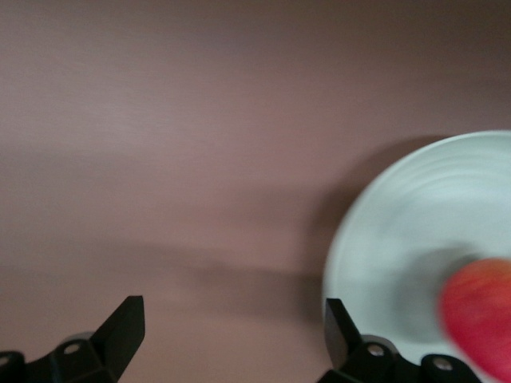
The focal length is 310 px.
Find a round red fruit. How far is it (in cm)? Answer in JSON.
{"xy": [479, 311], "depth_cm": 20.1}
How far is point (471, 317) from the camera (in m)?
0.203
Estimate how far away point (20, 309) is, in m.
0.255
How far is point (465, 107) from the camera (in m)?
0.238
